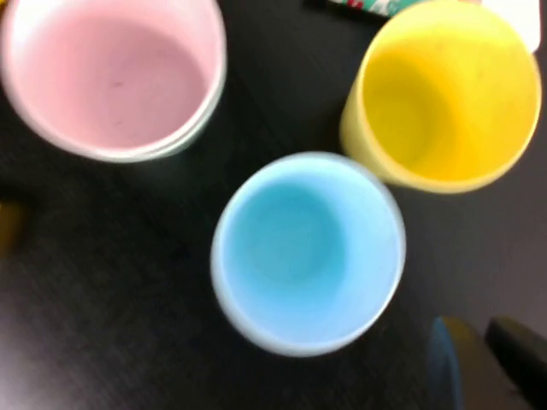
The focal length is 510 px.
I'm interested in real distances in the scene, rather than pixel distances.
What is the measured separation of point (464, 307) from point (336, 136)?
0.123 meters

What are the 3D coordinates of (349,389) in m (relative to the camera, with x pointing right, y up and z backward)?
(0.047, -0.101, -0.293)

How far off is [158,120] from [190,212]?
5.2 centimetres

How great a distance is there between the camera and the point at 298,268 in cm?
28.1

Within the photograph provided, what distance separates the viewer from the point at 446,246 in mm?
297

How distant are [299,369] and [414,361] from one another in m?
0.066

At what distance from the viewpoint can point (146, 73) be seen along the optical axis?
0.274 meters

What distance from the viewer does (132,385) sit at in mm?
280

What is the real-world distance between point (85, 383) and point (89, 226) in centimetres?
8.4

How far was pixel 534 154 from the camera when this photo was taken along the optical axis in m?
0.305

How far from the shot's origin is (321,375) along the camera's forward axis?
0.291 m

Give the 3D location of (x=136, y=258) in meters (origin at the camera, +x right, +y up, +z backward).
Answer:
(-0.071, -0.026, -0.281)

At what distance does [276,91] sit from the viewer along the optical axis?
0.289 metres

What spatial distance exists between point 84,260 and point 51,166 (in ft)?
0.173

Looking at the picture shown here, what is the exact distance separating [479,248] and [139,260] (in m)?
0.192

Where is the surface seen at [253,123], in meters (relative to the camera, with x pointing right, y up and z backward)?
(-0.007, 0.049, -0.287)

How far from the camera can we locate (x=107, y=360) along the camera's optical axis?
279 mm

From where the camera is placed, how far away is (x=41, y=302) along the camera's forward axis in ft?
0.908
